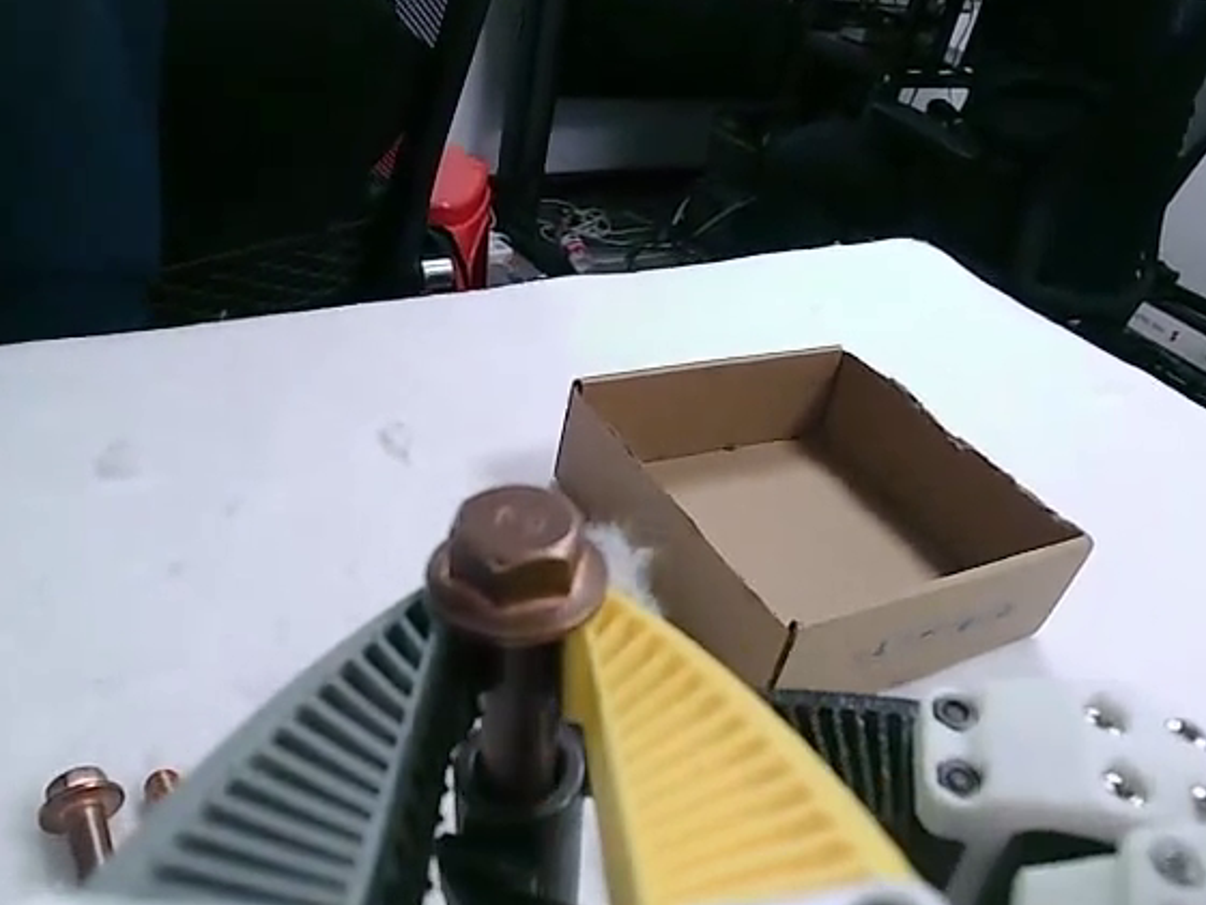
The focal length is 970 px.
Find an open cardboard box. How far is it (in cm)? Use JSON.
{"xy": [912, 594], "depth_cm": 34.4}
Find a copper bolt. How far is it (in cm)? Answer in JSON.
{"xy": [514, 553], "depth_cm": 11.4}
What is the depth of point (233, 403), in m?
0.491
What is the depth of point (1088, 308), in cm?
180.8
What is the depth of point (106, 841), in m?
0.273
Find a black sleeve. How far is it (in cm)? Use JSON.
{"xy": [519, 820], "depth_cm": 13.5}
